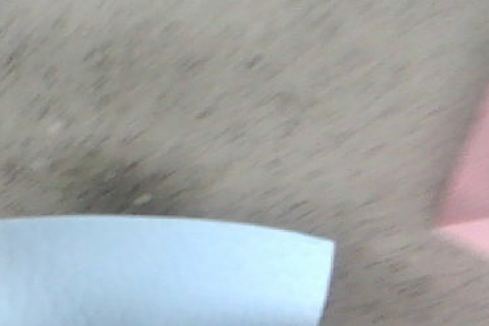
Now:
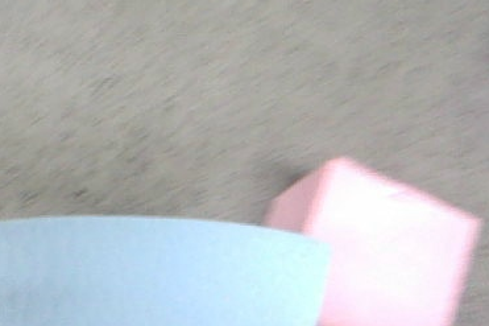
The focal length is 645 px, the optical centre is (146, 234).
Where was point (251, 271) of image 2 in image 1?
moved
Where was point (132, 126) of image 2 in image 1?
out of view
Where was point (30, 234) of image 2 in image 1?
moved
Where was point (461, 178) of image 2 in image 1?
out of view
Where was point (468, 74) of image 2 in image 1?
out of view
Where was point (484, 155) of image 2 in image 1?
out of view
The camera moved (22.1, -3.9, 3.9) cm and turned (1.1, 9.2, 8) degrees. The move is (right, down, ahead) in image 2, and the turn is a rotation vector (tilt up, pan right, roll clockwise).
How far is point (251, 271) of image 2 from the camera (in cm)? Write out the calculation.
Match in image 1: it moved, so can't triangulate
Estimated depth ≈ 9.9 cm
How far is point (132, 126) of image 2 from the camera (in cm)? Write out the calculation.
Match in image 1: out of view, so can't triangulate
Estimated depth ≈ 26.2 cm
